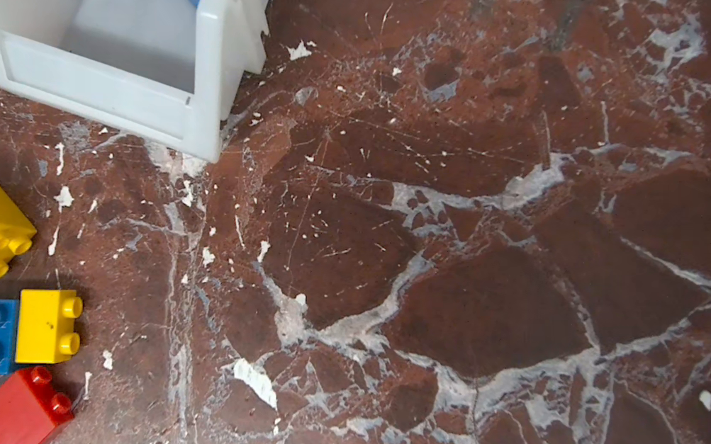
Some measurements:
3D dist pixel (322, 108) to pixel (108, 14) (cm):
12.8
pixel (683, 366) ↔ pixel (355, 123) distance (cm):
18.4
spatial distance pixel (399, 8) to pixel (147, 147) (cm):
15.0
pixel (301, 432) depth value (cm):
22.7
pixel (399, 8) depth value (cm):
25.4
range to pixel (683, 366) (cm):
23.8
pixel (108, 14) camera depth (cm):
24.4
